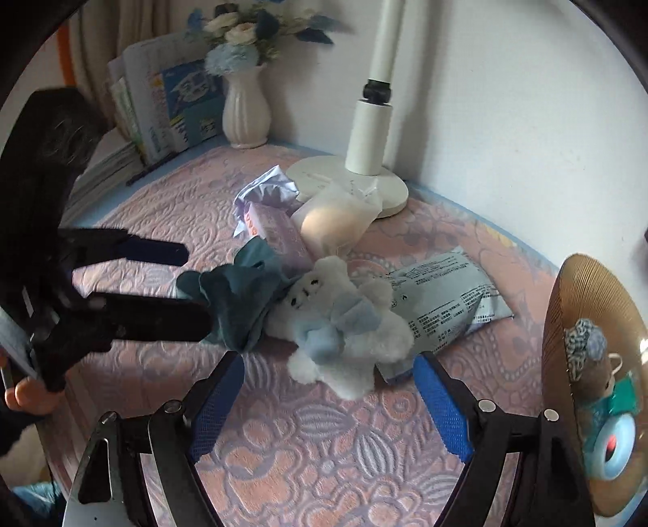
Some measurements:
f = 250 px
At what distance from the camera does the spot at column 403, row 345 appear? Give it in millimeters. Digits only.
137
I'm trying to tell which is farther from the camera, the spot at column 340, row 116 or the spot at column 306, row 127.
spot at column 306, row 127
What's the camera's distance to the spot at column 193, row 215? Give it in millimeters. Digits only.
262
What's the depth of the spot at column 505, row 264 in this frame? Give it in millimeters. Digits only.
235
Quick one: the spot at column 182, row 403 or the spot at column 445, row 315, which is farther out from the camera?
spot at column 445, row 315
How long would a straight line from the spot at column 340, row 116 to the spot at column 193, row 215 be? Give it in millimeters. Digits only.
274
Q: distance between the spot at column 505, row 264 and the spot at column 403, row 345? Give it in millimeters. Digits only.
199
